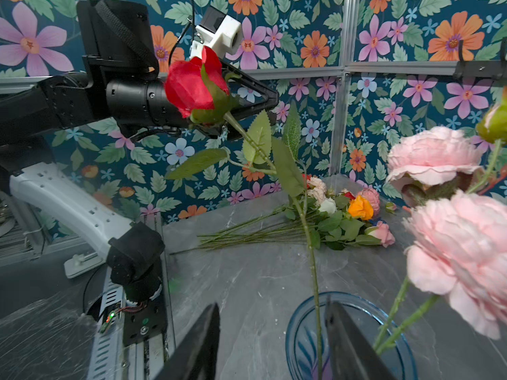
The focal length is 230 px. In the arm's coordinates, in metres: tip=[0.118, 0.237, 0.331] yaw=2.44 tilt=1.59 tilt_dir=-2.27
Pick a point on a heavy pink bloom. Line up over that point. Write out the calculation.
Heavy pink bloom: at (480, 253)
Where the gripper would land: below the picture
Error right in the picture ≈ 0.106 m
Error up in the picture ≈ 0.024 m
Picture right, in the arm's axes = (cos(yaw), sin(yaw)) = (cos(2.44), sin(2.44)) = (-0.764, 0.645)
Picture up, in the arm's axes = (-sin(yaw), cos(yaw)) = (-0.645, -0.764)
Move = error right * picture right + error up * picture up = 0.106 * (-0.764, 0.645) + 0.024 * (-0.645, -0.764) = (-0.096, 0.050) m
Goal = tip + move = (0.118, 0.237) + (-0.096, 0.050) = (0.022, 0.287) m
Distance to move = sqrt((-0.096)^2 + 0.050^2) = 0.108 m
Lined up to begin with (within 0.02 m)? 0.108 >= 0.02, so no
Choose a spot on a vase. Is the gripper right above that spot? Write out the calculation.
Vase: at (368, 316)
Where the gripper would land: below the picture
Error right in the picture ≈ 0.089 m
Error up in the picture ≈ 0.078 m
Picture right, in the arm's axes = (cos(yaw), sin(yaw)) = (cos(2.44), sin(2.44)) = (-0.764, 0.645)
Picture up, in the arm's axes = (-sin(yaw), cos(yaw)) = (-0.645, -0.764)
Move = error right * picture right + error up * picture up = 0.089 * (-0.764, 0.645) + 0.078 * (-0.645, -0.764) = (-0.118, -0.002) m
Goal = tip + move = (0.118, 0.237) + (-0.118, -0.002) = (0.000, 0.235) m
Distance to move = sqrt((-0.118)^2 + (-0.002)^2) = 0.118 m
Lined up (within 0.02 m)? 0.118 >= 0.02, so no
